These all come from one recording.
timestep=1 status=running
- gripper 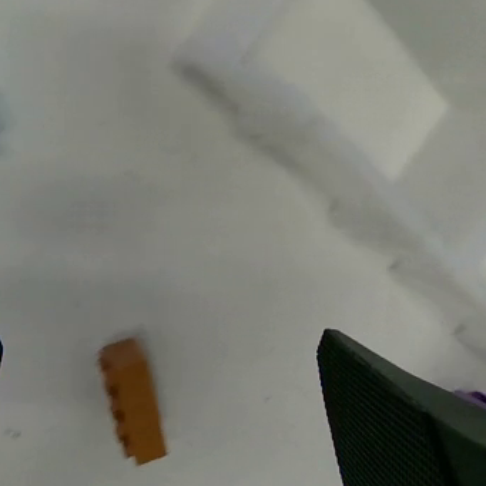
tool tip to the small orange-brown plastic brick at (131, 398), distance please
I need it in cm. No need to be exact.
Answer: Around 16 cm.
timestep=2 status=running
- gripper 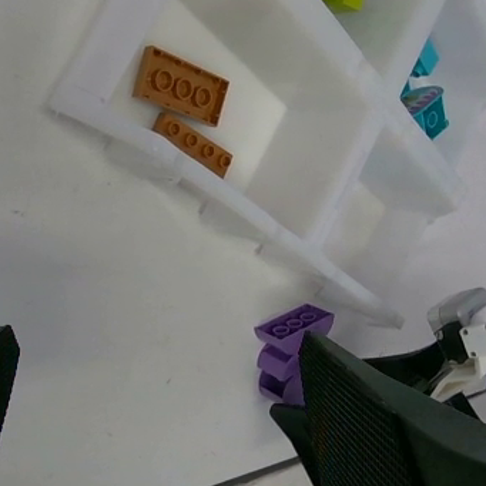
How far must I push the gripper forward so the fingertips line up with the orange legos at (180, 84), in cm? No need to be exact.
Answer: Around 24 cm.
